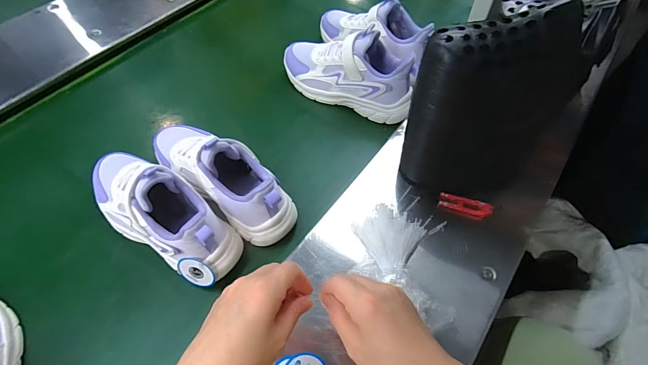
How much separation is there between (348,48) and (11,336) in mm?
574

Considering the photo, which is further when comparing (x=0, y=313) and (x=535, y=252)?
(x=535, y=252)

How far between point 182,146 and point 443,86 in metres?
0.36

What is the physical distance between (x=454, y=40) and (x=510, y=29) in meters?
0.06

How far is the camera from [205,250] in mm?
415

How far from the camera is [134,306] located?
44.4 cm

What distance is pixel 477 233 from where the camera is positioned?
1.487 ft

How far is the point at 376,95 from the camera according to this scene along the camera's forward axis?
565mm

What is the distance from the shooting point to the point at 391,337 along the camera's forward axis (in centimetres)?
26.4

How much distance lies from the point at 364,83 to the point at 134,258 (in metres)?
0.42

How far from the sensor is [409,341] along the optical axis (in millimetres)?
266

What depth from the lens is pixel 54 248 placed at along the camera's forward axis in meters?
0.47

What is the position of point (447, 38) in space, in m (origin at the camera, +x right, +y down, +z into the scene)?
(0.131, -0.151, 0.367)

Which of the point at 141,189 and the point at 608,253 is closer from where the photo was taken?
the point at 141,189

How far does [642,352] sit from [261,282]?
994 mm

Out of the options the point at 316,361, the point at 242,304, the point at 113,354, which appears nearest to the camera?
the point at 242,304

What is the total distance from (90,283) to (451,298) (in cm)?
45.5

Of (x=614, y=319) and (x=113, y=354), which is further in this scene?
(x=614, y=319)

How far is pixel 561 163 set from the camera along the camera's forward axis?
496mm

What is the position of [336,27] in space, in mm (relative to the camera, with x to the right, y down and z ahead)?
(25, -302, 680)

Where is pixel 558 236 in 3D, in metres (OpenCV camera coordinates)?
(0.666, 0.153, 0.981)

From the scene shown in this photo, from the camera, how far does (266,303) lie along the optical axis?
26.2cm

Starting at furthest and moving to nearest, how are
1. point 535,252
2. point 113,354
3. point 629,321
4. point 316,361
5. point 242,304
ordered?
point 535,252 > point 629,321 > point 113,354 > point 316,361 > point 242,304
